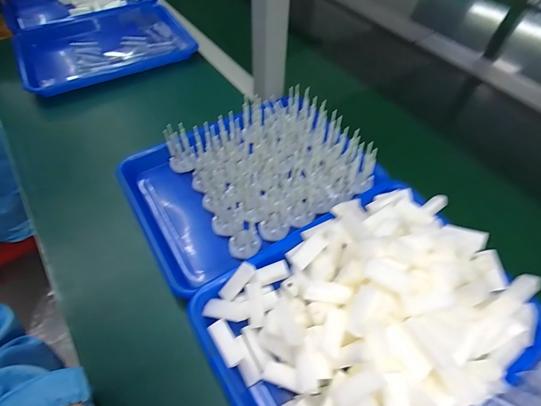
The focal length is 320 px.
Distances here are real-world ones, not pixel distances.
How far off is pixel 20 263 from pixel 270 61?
115.4 cm

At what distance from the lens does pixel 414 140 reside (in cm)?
88.5

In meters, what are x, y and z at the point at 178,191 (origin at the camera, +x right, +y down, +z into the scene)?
(-0.139, -0.017, 0.485)

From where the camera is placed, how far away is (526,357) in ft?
1.058

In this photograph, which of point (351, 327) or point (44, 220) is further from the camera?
point (44, 220)

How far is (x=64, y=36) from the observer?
75.1cm

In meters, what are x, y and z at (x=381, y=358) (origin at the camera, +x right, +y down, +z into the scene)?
(0.095, 0.134, 0.278)

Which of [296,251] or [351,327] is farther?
[296,251]

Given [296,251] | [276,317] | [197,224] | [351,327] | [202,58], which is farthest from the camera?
[202,58]

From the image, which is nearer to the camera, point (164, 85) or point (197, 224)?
point (197, 224)

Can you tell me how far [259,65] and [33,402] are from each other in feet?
1.698

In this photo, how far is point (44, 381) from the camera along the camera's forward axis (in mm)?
275

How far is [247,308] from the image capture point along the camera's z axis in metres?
0.354

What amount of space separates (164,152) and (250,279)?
26.0cm

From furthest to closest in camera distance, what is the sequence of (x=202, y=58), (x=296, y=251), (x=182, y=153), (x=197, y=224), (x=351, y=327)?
(x=202, y=58), (x=182, y=153), (x=197, y=224), (x=296, y=251), (x=351, y=327)

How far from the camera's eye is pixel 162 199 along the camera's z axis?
480 millimetres

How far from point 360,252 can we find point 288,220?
0.126 m

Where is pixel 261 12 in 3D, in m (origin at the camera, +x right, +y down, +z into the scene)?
(-0.013, -0.273, 0.464)

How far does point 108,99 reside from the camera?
0.638 m

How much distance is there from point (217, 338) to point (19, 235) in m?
0.909

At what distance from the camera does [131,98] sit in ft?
2.121

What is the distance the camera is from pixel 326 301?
328mm

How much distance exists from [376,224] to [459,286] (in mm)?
106
